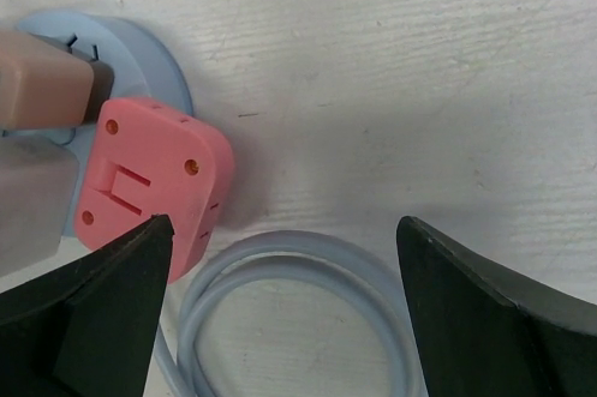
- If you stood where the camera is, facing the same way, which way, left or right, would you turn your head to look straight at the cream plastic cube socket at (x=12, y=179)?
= left
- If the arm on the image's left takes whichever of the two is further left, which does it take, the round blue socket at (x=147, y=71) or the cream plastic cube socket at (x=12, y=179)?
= the cream plastic cube socket
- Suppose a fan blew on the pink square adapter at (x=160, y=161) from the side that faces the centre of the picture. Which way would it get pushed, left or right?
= left
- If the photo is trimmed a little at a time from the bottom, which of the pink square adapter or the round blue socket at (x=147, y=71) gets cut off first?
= the pink square adapter
